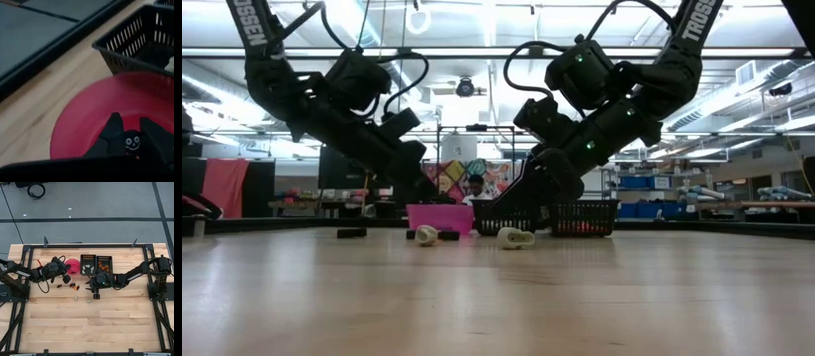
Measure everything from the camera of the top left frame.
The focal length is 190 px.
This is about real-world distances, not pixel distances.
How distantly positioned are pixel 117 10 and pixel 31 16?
2.455 m

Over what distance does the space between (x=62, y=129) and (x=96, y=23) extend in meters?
0.239

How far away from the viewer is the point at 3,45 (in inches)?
85.15

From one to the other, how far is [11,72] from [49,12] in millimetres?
2480

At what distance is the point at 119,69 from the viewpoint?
0.676ft

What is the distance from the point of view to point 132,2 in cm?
38.4

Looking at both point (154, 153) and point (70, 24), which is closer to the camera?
point (154, 153)

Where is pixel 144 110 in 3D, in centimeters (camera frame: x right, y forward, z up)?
(5.5, 17.7, -2.2)

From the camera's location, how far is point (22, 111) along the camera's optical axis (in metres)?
0.231

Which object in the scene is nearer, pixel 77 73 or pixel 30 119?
pixel 30 119

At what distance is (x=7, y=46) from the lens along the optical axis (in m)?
2.135

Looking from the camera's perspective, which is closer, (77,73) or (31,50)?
(77,73)

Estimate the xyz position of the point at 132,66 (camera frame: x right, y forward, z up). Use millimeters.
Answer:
(45, 182, 20)

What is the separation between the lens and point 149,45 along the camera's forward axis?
0.853 ft

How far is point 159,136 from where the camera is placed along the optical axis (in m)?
0.074

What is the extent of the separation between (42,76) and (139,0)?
10.25 inches

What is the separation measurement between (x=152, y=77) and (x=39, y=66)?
0.170m

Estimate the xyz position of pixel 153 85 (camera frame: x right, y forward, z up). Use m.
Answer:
(0.060, 0.165, 0.001)

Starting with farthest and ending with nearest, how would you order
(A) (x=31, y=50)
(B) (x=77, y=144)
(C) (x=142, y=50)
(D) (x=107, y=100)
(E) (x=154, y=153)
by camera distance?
1. (A) (x=31, y=50)
2. (C) (x=142, y=50)
3. (D) (x=107, y=100)
4. (B) (x=77, y=144)
5. (E) (x=154, y=153)

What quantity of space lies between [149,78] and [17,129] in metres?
0.145

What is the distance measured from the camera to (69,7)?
2511 millimetres

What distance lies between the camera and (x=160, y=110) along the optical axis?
0.169m

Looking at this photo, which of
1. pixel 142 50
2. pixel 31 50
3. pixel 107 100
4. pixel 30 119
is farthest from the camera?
pixel 31 50
